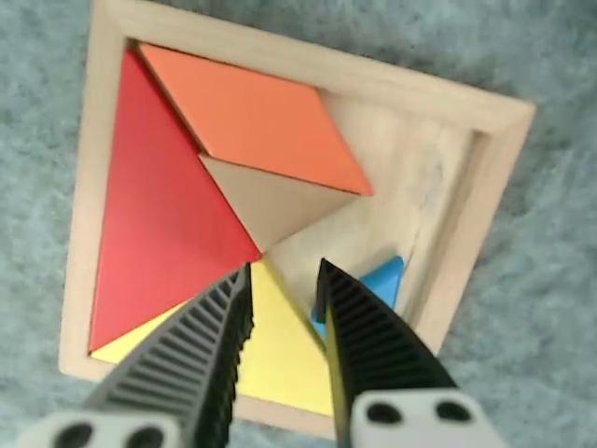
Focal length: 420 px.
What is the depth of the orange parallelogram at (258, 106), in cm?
11.3
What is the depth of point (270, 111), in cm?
11.6
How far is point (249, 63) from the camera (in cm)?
11.3
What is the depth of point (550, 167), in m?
0.127
